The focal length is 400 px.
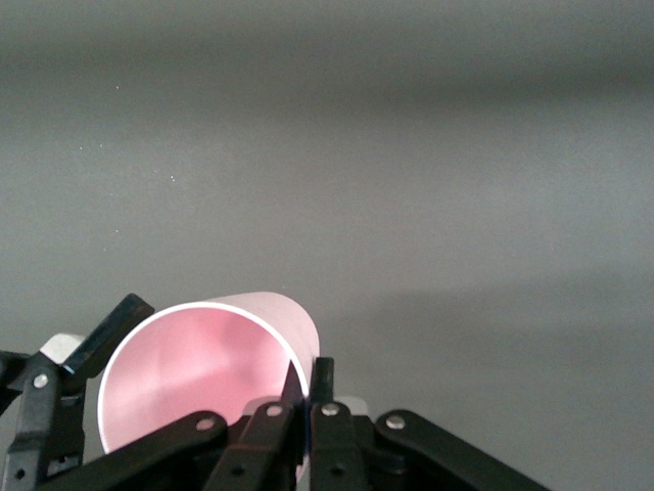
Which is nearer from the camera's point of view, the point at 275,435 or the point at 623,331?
the point at 275,435

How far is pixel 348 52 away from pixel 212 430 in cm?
37.8

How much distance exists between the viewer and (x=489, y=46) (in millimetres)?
385

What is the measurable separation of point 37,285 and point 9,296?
0.034 meters

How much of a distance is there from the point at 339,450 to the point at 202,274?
1.151 feet

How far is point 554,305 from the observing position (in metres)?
0.401

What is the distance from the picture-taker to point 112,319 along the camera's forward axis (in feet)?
0.911

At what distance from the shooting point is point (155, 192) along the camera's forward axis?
0.413 m

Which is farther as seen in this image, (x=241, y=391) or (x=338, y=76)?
(x=338, y=76)

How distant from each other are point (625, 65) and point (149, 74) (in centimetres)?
47.3

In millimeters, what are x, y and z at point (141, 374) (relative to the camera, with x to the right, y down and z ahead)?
(-72, 49, 151)

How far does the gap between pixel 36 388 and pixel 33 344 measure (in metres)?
0.237

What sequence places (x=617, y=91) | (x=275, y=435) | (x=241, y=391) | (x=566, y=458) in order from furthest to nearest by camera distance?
1. (x=566, y=458)
2. (x=617, y=91)
3. (x=241, y=391)
4. (x=275, y=435)

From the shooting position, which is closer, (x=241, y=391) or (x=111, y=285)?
(x=241, y=391)

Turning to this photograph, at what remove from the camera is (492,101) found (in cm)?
38.9

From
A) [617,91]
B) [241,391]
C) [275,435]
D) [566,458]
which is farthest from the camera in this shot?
[566,458]

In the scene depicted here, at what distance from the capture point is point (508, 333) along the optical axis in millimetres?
405

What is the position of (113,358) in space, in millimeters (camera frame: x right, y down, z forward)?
(-74, 38, 135)

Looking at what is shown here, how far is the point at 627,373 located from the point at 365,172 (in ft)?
1.114

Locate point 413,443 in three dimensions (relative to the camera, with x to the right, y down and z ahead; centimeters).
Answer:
(2.2, 5.1, 10.2)

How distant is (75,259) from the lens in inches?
16.66

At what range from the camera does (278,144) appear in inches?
15.87

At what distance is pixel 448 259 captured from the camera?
1.322 ft
